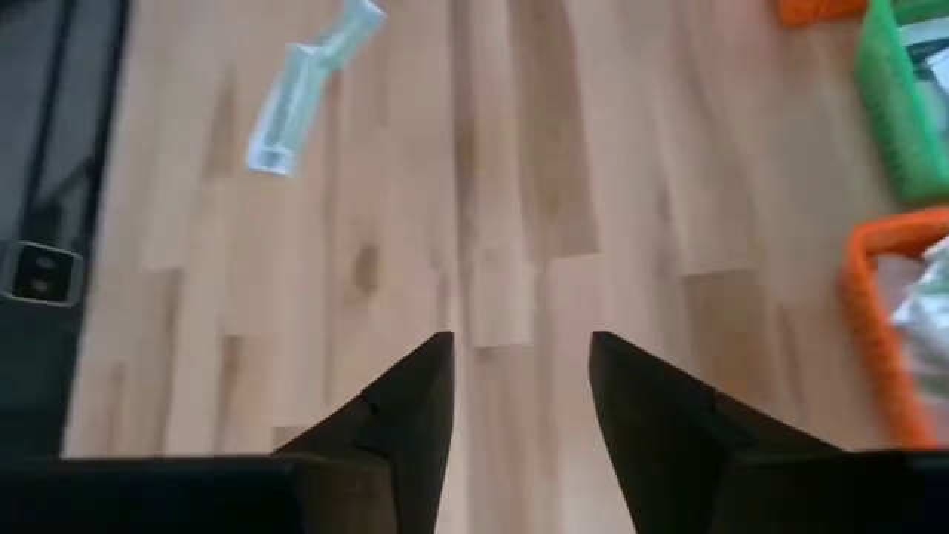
Q: From the fingertips, how far forward (along the gripper axis) is the orange basket seen at [900, 235]?
A: 98 millimeters
Q: Give me the fingertip distance to the green basket seen at [911, 143].
A: 227 millimeters
Q: Say whether the arm needs to shift left or right to align with the orange basket seen at [900, 235].
A: right
